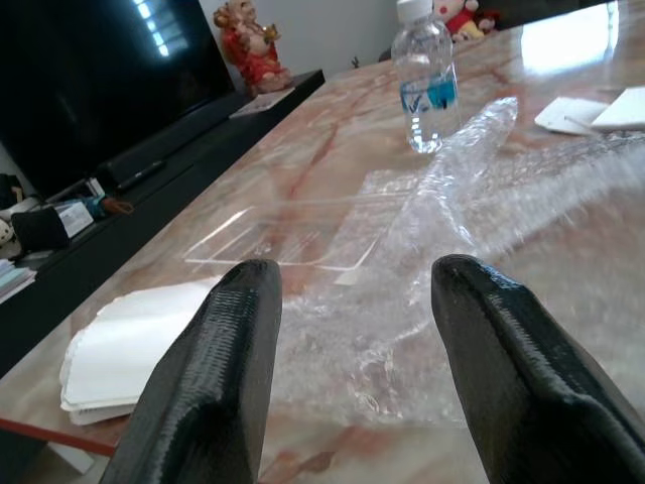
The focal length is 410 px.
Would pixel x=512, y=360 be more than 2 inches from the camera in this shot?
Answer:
yep
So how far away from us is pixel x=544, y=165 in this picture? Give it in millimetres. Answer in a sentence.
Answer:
The distance from the camera to pixel x=544, y=165 is 303 millimetres.
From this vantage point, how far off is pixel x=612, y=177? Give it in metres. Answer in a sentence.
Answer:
From the lens, pixel x=612, y=177 is about 0.262 metres away.
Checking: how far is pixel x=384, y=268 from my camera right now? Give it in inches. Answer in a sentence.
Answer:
The distance between the lens and pixel x=384, y=268 is 9.6 inches.
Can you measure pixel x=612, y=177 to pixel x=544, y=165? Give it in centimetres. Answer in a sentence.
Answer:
Pixel x=612, y=177 and pixel x=544, y=165 sit about 4.9 centimetres from each other.
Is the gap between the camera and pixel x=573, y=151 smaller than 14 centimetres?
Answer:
nope
